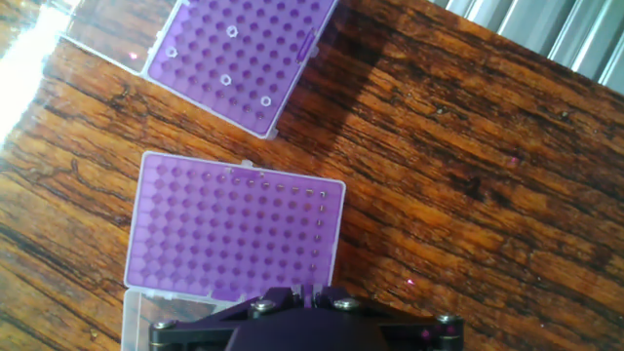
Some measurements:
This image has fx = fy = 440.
Please estimate the real-world length of the purple grid at 237,223, taking its longest visible dimension. Report lengths in cm. Reply in plain English.
I make the purple grid at 237,223 about 12.3 cm.
Give me the width of the purple grid at 237,223, please. Report lengths in cm. Reply in plain English.
My estimate is 8.2 cm.
If I'm looking through this camera, how far away is the purple grid at 237,223, in cm? Reply in plain English.
Its depth is about 27.0 cm.
